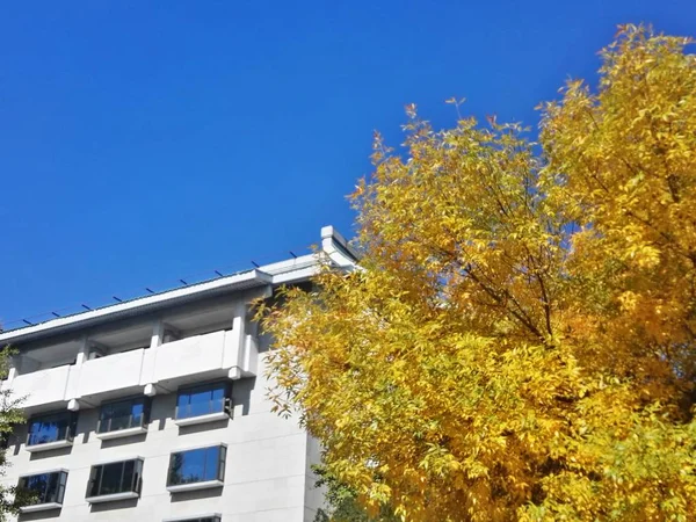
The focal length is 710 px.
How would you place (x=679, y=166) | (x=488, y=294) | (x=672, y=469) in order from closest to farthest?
(x=672, y=469) < (x=679, y=166) < (x=488, y=294)

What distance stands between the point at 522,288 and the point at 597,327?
0.97 m

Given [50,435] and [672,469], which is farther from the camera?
[50,435]

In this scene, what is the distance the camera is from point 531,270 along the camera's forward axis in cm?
834

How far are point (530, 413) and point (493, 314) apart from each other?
6.60 feet

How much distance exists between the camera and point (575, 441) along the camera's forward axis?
677 centimetres

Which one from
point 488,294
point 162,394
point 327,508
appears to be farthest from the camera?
point 162,394

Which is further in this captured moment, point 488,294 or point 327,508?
point 327,508

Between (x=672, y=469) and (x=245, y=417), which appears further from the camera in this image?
(x=245, y=417)

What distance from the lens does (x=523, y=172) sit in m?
8.83

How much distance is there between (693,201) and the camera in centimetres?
679

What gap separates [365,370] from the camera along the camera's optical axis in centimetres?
823

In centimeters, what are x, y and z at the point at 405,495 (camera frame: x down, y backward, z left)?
(258, -785, -63)

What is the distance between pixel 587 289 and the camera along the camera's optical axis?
27.4 ft

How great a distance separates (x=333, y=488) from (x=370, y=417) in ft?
40.1

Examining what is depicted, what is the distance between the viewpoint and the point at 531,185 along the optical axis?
29.2 feet

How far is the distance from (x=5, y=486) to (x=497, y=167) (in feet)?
81.8

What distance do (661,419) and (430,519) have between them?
2.67 m

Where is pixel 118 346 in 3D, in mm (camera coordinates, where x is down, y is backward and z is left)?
(3312, -27766, 8900)

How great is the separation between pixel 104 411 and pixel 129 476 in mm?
3022

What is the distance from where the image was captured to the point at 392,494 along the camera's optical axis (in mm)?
8219

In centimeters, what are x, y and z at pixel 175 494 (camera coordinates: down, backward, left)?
(755, -2308, 556)

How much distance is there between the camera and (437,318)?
860 cm
